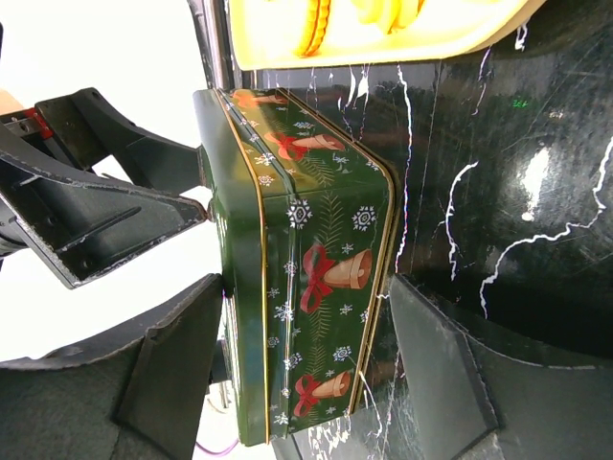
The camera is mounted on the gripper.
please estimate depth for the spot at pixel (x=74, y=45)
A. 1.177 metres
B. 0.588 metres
B
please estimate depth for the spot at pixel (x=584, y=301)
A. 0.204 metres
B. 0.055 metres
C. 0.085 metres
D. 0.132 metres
C
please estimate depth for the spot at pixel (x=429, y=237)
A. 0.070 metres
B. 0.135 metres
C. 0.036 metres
B
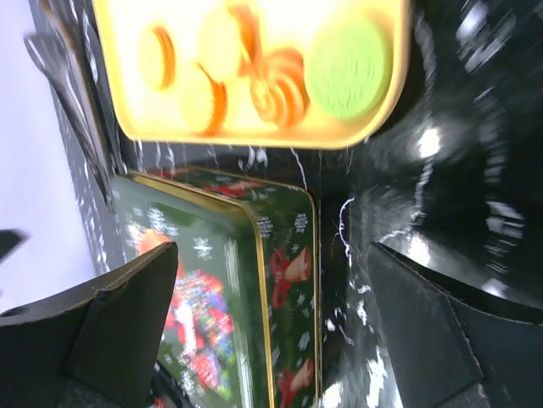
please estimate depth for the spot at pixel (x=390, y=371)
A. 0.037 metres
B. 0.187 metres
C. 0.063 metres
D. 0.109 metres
B
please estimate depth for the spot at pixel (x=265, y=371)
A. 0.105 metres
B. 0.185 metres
B
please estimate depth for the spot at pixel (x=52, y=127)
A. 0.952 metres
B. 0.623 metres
B
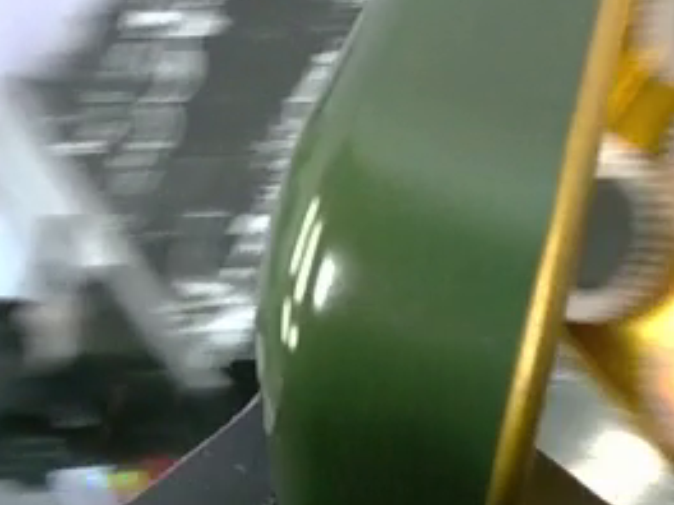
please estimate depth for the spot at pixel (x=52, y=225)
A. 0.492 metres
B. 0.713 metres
B
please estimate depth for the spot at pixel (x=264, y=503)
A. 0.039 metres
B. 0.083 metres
B
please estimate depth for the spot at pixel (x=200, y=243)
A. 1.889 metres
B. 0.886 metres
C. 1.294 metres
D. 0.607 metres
D
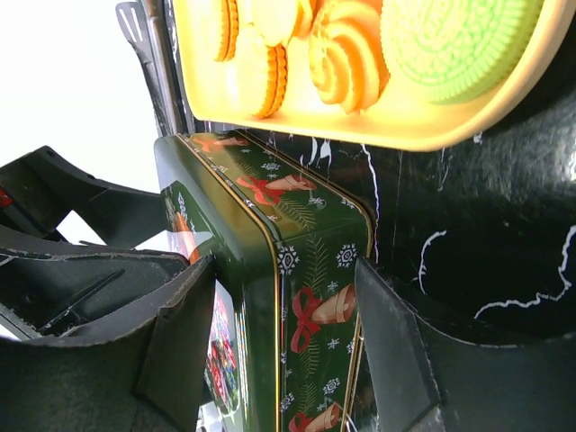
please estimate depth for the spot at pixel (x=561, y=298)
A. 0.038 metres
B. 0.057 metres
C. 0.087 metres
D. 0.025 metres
C
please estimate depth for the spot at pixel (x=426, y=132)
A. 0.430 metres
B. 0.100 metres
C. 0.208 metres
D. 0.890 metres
B
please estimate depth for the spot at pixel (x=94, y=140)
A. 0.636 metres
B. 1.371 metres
A
